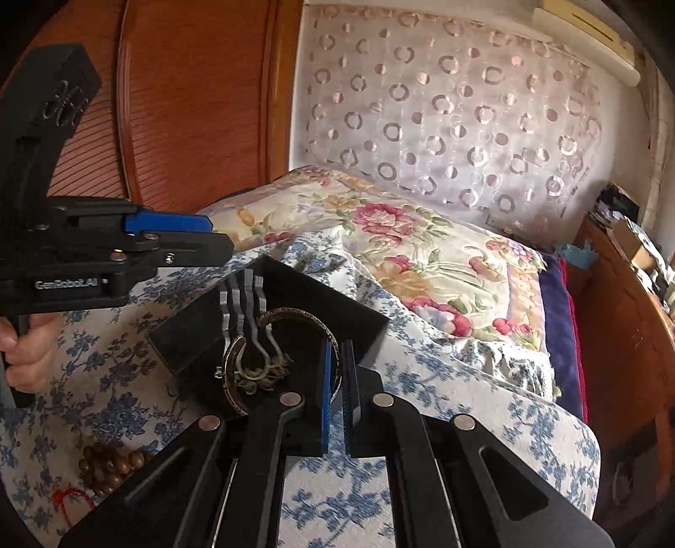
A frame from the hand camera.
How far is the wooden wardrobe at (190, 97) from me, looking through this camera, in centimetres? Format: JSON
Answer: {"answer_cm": 66.5}
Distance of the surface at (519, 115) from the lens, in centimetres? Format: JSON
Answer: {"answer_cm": 113.0}
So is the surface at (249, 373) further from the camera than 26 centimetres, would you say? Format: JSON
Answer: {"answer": false}
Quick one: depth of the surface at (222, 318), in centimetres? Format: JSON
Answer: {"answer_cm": 20.7}
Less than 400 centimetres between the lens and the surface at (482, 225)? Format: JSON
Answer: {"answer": true}
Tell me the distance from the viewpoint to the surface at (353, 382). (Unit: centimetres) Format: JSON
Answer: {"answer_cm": 9.0}
